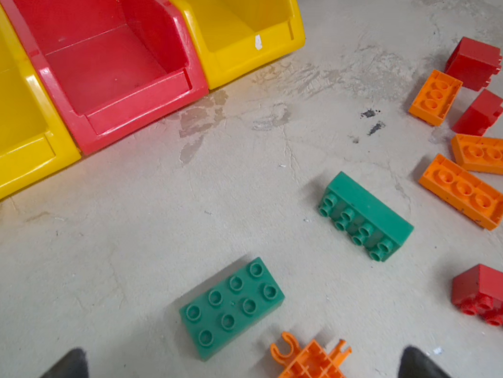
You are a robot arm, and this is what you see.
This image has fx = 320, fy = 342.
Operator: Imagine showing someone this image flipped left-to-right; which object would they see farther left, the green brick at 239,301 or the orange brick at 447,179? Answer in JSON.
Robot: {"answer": "the orange brick"}
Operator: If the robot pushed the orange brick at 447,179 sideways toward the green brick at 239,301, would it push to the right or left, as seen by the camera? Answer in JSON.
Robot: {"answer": "left"}
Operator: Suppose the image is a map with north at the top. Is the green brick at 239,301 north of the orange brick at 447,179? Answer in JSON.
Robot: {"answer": "no"}
